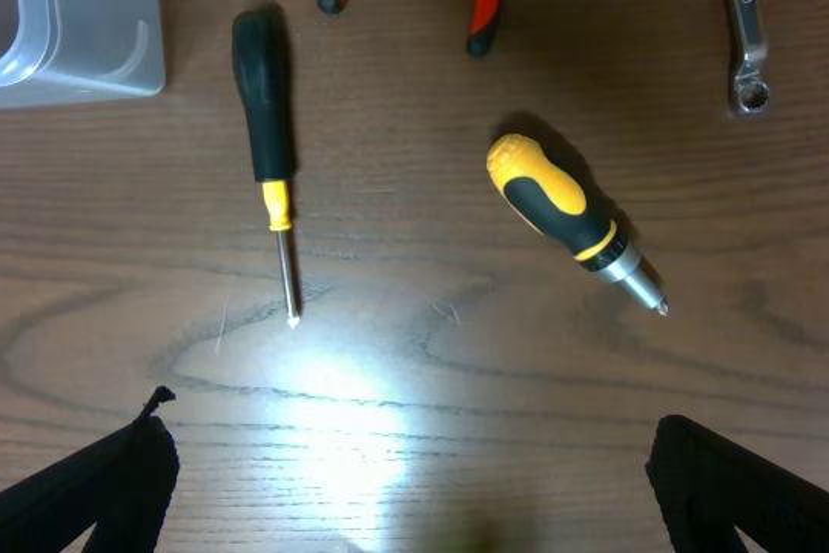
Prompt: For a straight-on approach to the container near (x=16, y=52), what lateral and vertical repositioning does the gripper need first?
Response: 11.9cm left, 7.0cm up

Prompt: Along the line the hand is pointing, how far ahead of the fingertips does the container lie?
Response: 9.1cm

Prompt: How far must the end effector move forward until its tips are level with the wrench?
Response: 17.1cm

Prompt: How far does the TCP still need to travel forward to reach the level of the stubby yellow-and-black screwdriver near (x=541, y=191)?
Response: 14.0cm

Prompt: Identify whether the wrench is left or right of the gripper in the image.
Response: right

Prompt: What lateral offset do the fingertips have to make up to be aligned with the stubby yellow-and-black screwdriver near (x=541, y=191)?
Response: 5.7cm right

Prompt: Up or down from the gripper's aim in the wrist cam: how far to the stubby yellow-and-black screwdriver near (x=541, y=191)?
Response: 1.4cm up

